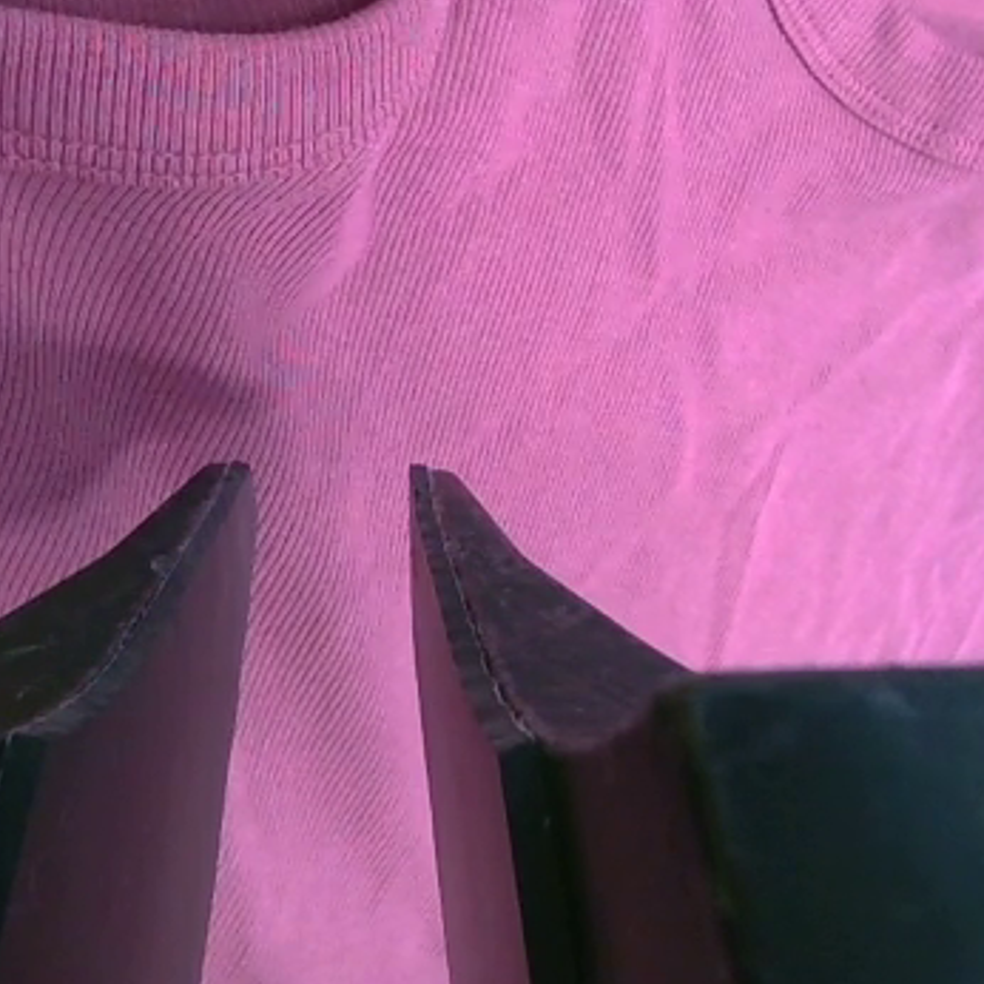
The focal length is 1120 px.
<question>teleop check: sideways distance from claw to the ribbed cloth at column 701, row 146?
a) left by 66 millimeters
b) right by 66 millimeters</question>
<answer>b</answer>
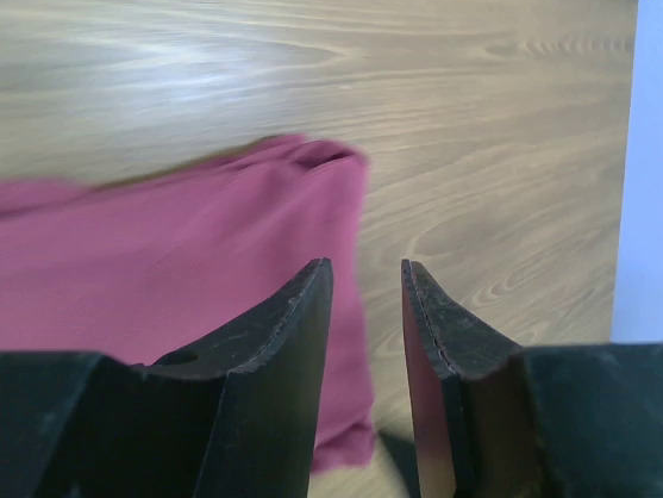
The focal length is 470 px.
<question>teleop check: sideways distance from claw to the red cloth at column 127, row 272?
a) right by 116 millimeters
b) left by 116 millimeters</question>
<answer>b</answer>
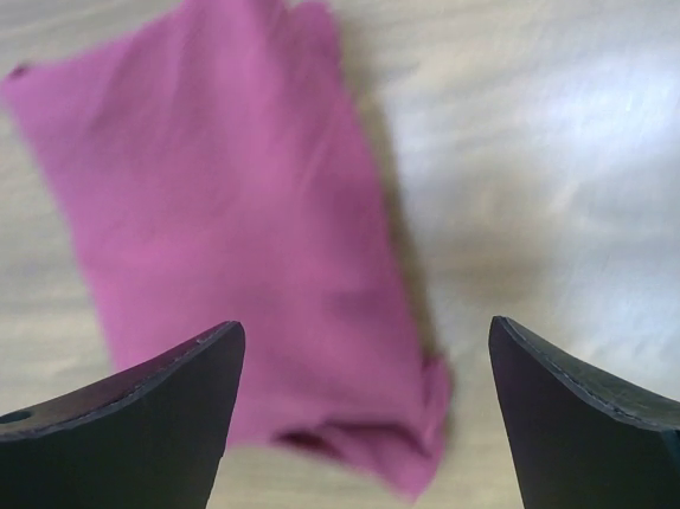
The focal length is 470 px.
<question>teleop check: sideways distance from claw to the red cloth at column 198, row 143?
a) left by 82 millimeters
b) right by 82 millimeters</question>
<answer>a</answer>
